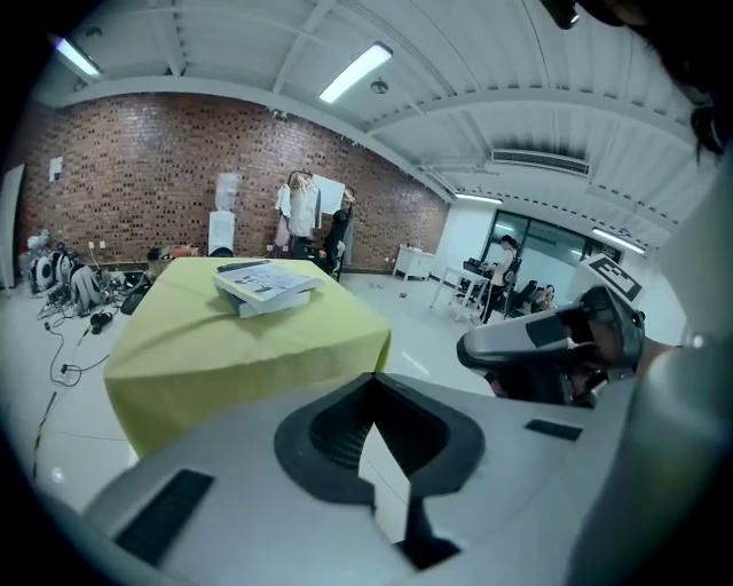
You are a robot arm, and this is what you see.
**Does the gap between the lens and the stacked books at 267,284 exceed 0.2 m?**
Yes.

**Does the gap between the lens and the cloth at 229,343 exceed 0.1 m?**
Yes.

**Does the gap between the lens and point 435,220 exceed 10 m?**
No.

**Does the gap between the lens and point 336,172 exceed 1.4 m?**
Yes.

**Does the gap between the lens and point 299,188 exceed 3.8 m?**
No.

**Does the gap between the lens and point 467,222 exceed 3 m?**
Yes.

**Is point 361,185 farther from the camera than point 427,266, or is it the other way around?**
Point 427,266.

